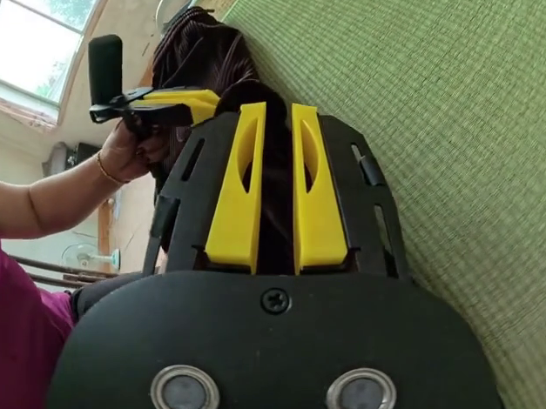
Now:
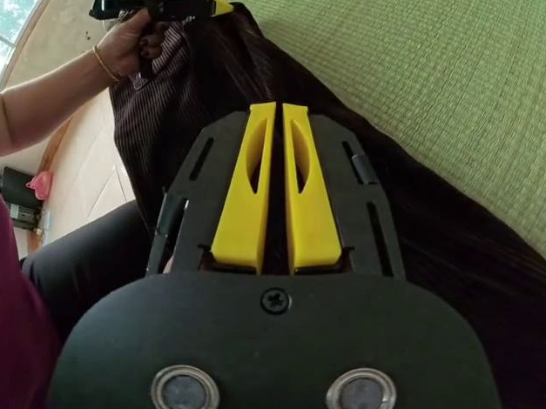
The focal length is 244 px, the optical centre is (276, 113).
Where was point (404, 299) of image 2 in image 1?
on the gripper
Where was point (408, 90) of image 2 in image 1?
[518, 278]
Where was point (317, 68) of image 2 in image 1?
[405, 198]
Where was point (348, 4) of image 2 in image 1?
[468, 83]
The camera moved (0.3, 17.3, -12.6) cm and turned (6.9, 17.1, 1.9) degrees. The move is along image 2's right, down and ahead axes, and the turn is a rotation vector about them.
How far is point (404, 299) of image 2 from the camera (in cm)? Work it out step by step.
Match in image 1: it moves with the camera, so can't triangulate
Estimated depth: about 4.5 cm
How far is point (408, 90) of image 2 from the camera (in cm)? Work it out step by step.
Match in image 1: (518, 278)
Lens distortion: too large to triangulate
Estimated depth: about 27.3 cm
